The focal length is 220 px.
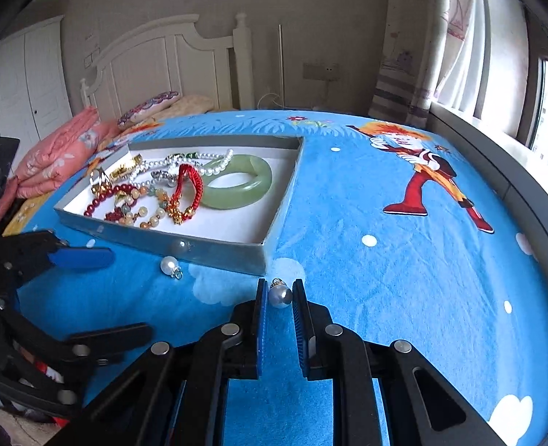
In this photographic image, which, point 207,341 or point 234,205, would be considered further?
point 234,205

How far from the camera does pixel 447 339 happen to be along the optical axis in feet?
0.32

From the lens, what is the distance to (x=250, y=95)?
1.03 metres

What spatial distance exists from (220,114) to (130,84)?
125.6cm

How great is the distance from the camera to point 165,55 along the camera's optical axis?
3.038 feet

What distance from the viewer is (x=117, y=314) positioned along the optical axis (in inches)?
4.80

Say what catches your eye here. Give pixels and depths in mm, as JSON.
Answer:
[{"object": "blue cartoon-print blanket", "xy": [347, 210], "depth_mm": 192}, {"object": "white headboard", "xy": [172, 68], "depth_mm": 983}]

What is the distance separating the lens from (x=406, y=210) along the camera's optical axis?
18.9 cm

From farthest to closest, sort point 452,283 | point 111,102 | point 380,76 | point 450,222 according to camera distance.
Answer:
point 111,102 → point 380,76 → point 450,222 → point 452,283

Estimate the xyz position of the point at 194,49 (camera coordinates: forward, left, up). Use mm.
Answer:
(894, 430, 949)

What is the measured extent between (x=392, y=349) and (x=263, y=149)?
24.8cm

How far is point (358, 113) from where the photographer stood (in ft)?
3.26

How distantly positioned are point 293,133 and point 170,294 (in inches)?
11.64

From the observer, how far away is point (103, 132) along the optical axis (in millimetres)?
957

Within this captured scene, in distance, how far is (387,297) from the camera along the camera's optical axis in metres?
0.13

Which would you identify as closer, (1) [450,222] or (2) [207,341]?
(2) [207,341]

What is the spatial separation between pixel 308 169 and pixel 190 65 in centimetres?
120.0

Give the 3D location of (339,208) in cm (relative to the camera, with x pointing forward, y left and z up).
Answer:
(19.4, -5.8, 1.3)
